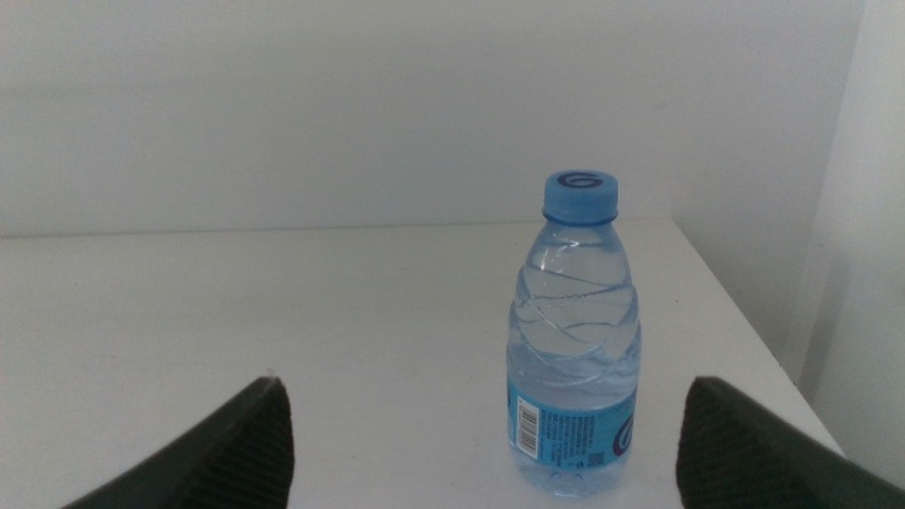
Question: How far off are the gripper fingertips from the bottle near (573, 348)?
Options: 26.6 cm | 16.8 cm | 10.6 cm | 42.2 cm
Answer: 16.8 cm

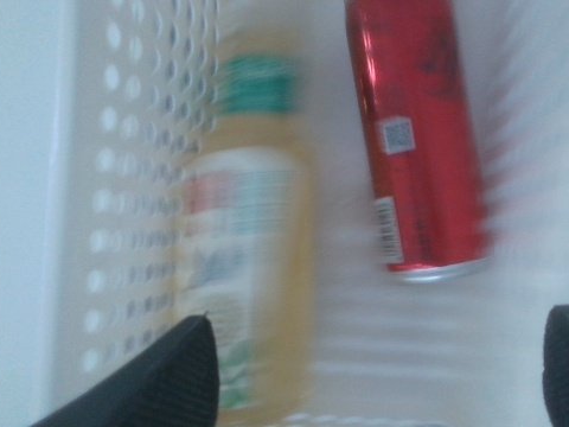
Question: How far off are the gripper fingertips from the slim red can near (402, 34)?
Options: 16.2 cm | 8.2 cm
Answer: 16.2 cm

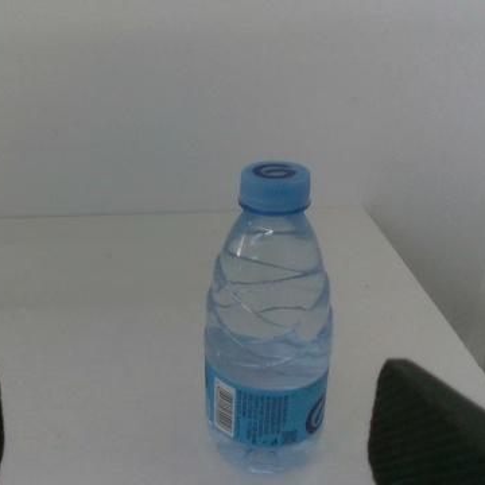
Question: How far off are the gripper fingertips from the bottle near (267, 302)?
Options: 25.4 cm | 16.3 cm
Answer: 16.3 cm

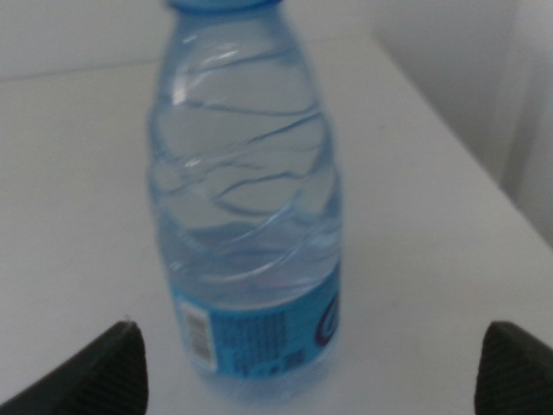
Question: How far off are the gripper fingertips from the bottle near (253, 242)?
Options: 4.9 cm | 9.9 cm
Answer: 4.9 cm

